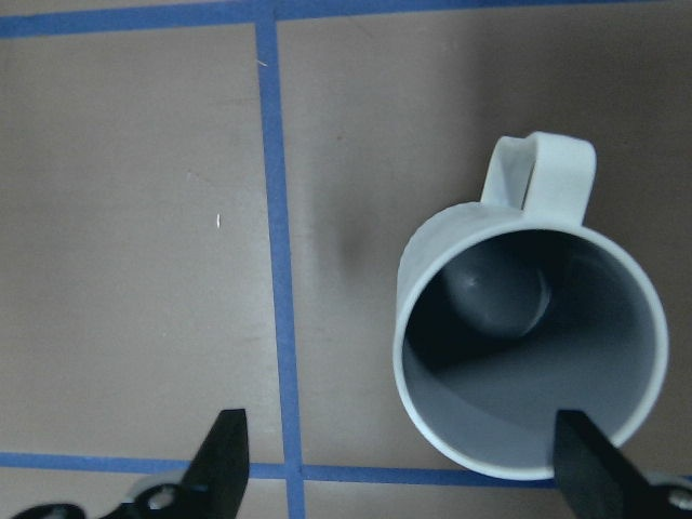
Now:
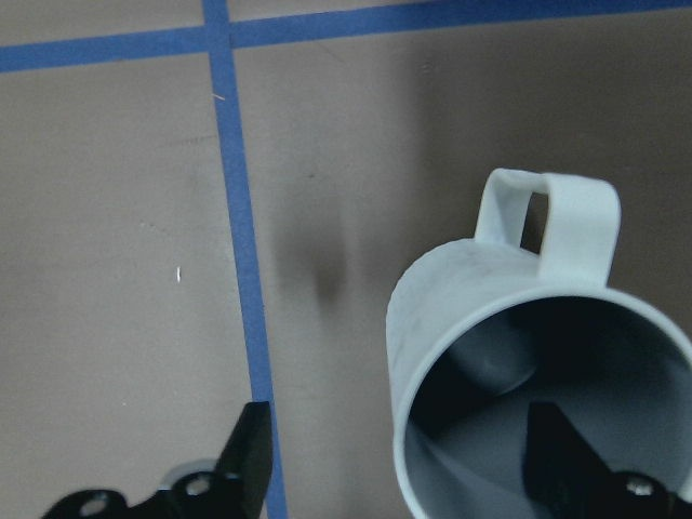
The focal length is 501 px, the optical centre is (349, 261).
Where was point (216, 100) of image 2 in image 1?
[260, 66]
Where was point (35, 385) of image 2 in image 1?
[88, 312]
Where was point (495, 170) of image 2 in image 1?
[502, 137]
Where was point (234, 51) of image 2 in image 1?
[277, 23]
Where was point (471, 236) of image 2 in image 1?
[479, 199]
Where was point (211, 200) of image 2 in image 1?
[250, 156]
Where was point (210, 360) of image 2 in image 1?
[240, 299]
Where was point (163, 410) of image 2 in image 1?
[197, 342]
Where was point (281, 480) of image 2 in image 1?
[297, 413]
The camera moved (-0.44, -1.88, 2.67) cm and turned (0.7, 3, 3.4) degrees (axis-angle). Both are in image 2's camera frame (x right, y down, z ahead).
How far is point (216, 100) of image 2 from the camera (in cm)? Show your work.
Match in image 1: (260, 66)
Lens distortion: small
With the camera's turn undone = (260, 66) rotated by (-0.7, -3, -3.4) degrees = (222, 77)
Parallax in y = 77 - 100 = -23 px
Pixels from centre = 77 - 261 = -184 px
Depth = (focal length * move down - pixels from centre * move ahead) / parallax = (501 * (-1.88) - (-184) * 2.67) / (-23) = (-941.88 - (-491.28)) / (-23) = -450.6 / (-23) = 19.6 cm
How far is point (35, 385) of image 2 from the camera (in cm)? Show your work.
Match in image 1: (88, 312)
Lens distortion: small
With the camera's turn undone = (88, 312) rotated by (-0.7, -3, -3.4) degrees = (57, 336)
Parallax in y = 336 - 385 = -49 px
Pixels from centre = 336 - 261 = 75 px
Depth = (focal length * move down - pixels from centre * move ahead) / parallax = (501 * (-1.88) - 75 * 2.67) / (-49) = (-941.88 - 200.25) / (-49) = -1142.13 / (-49) = 23.3 cm
